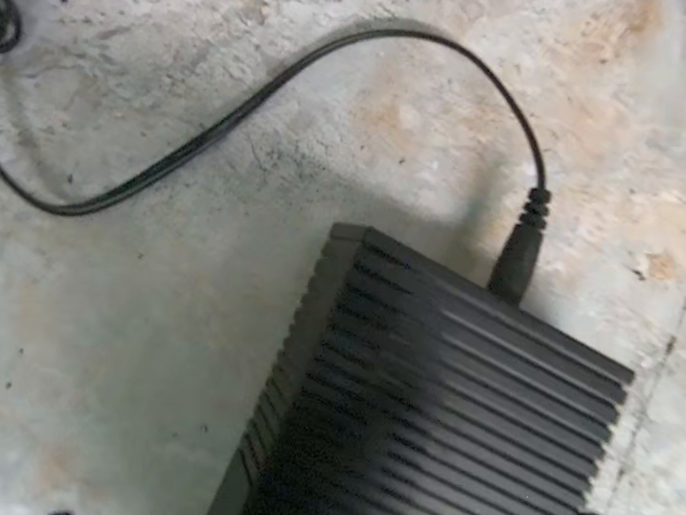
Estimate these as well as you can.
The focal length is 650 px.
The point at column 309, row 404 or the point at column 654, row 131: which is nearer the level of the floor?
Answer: the point at column 654, row 131
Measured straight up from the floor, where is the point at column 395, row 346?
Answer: 26 mm
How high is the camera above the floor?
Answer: 148 mm
